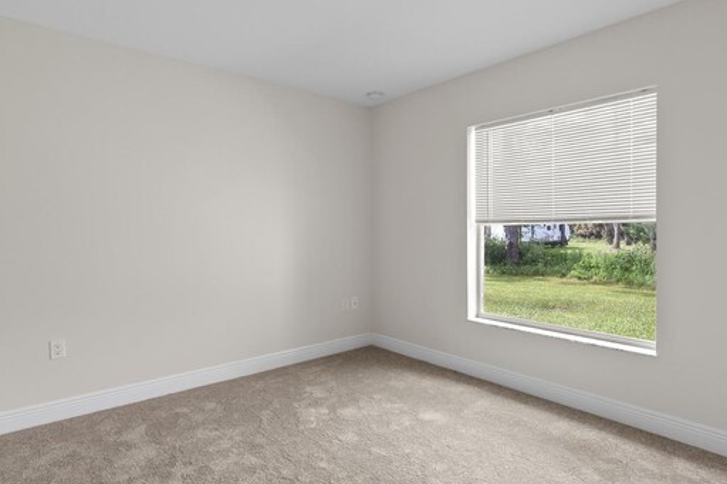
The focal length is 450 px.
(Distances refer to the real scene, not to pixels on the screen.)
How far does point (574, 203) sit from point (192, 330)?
304cm

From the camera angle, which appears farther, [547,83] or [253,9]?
[547,83]

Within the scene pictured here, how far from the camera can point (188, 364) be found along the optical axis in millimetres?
3615

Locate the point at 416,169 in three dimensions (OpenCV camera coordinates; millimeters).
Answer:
(511, -685, 4244)

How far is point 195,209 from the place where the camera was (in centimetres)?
363

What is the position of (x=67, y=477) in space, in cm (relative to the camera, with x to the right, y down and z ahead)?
(-148, 118, 233)

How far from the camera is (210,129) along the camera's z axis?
370cm

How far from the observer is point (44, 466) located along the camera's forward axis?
2.45 metres

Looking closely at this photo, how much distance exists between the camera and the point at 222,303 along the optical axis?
3.79m

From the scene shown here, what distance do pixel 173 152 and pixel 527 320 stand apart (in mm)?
3014

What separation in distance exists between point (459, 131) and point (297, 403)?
254cm

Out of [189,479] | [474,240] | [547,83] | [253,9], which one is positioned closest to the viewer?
[189,479]

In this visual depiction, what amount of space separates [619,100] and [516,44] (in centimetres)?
80

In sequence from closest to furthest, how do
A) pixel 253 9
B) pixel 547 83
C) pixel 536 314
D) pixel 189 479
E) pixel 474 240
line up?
pixel 189 479
pixel 253 9
pixel 547 83
pixel 474 240
pixel 536 314

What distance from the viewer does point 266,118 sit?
4.03 metres

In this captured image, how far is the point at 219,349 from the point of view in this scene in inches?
149

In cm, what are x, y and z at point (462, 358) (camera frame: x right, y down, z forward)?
(86, 100, 383)

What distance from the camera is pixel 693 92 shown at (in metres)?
2.46

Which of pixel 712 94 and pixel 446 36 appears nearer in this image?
pixel 712 94

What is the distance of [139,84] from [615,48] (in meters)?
3.27

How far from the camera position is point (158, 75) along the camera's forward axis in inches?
135

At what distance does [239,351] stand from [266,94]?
224cm

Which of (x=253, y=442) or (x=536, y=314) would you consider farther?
(x=536, y=314)
